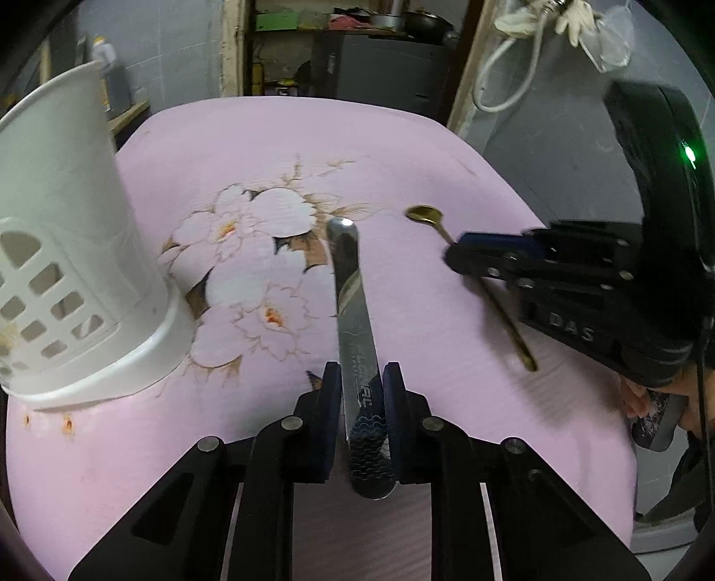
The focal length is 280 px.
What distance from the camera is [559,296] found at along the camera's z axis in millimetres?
86

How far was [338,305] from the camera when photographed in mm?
142

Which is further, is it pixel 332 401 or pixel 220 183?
pixel 220 183

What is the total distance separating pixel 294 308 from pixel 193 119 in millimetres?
319

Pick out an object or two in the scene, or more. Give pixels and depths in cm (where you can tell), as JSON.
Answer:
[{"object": "pink cloth", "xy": [447, 170], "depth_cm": 24.4}, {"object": "knife", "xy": [353, 304], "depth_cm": 14.1}, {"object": "holder", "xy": [81, 268]}]

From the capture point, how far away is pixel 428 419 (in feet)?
0.251

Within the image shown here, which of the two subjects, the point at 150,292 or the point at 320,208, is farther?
the point at 320,208

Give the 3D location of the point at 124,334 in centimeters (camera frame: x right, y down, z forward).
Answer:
(-9.4, 1.3, 7.9)

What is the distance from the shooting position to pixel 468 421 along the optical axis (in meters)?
0.118

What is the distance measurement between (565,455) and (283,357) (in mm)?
167

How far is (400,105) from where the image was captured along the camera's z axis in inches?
38.17

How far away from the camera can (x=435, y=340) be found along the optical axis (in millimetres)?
141

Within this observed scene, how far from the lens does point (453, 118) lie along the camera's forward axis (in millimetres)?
748

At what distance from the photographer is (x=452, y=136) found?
31.2 cm

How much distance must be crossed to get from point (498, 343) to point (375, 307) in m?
0.075

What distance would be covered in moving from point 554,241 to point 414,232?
0.097 meters

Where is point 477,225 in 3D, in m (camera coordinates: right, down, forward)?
(0.095, -0.061, 0.201)

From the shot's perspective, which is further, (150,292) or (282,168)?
(282,168)
